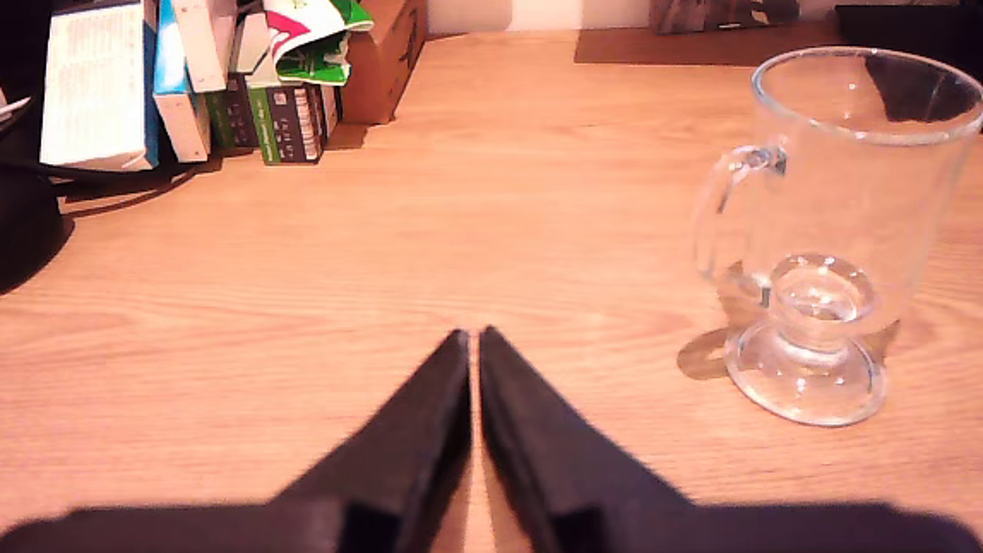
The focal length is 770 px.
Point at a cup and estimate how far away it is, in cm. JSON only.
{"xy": [858, 250], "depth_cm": 23.1}
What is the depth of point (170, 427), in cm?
28.3
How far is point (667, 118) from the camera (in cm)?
45.8
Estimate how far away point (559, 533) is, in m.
0.071
